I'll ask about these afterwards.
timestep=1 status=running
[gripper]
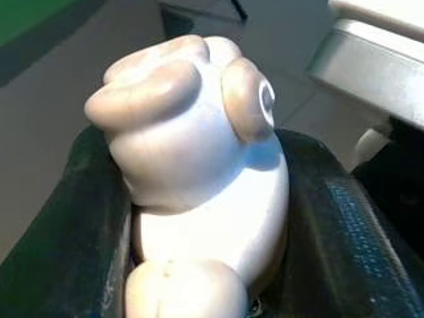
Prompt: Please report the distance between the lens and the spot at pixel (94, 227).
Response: 0.067 meters.

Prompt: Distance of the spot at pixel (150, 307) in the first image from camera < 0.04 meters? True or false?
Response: False

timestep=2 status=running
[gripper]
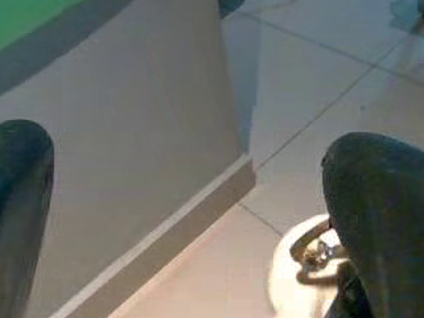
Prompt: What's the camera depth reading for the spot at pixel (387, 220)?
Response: Roughly 0.084 meters.

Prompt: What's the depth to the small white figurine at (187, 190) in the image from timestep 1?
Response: That's 0.075 meters.

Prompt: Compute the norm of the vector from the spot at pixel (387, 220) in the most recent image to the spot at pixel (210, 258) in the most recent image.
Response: My estimate is 1.004 meters.

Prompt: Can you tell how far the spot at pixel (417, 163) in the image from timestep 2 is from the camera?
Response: 0.088 meters.

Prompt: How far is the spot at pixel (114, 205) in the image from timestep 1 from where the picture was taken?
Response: Looks like 0.072 meters.

